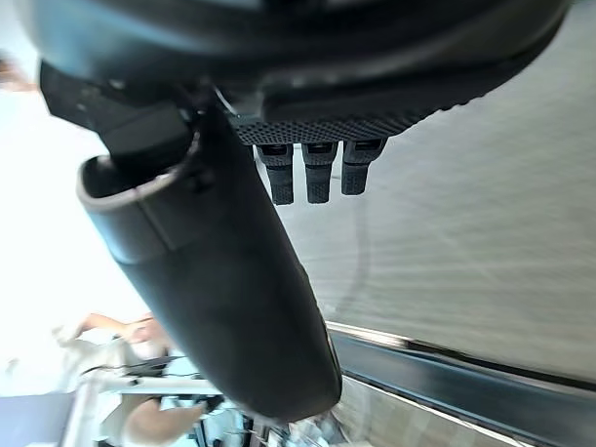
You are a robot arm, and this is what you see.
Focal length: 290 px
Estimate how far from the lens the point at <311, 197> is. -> 7.1 in.
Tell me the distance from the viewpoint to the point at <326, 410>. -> 3.6 in.
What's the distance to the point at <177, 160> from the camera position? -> 2.1 in.
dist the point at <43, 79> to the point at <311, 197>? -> 5.4 in.
